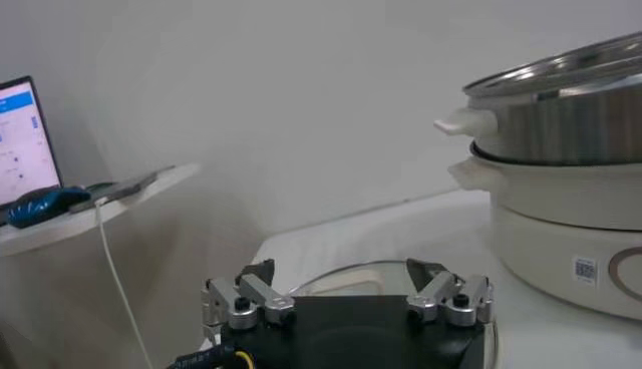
From the surface at (150, 287) to the surface at (194, 94) it is 48.9 centimetres.
Seen from the camera, the surface at (150, 287) lies at a depth of 81.6 centimetres.
The estimated depth of the surface at (194, 94) from the camera is 67.9 centimetres.
In camera coordinates, the surface at (432, 213) has a depth of 61.5 centimetres.
In the comparison between the surface at (302, 152) and the surface at (287, 273), the closer to the camera is the surface at (287, 273).
The z-distance from the camera to the surface at (237, 244) is 76.5 centimetres.
From the surface at (287, 273) to the surface at (432, 213) it is 28.9 centimetres.
